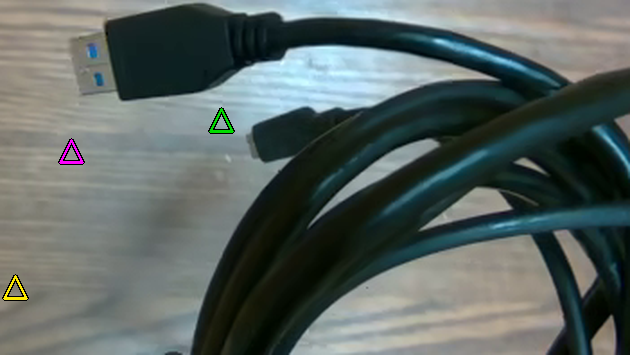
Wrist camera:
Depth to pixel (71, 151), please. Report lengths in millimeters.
309 millimetres
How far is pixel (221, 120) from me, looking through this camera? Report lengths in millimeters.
322 millimetres
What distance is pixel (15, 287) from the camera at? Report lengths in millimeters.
308 millimetres
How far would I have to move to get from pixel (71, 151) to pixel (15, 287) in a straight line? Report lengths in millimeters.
84 millimetres
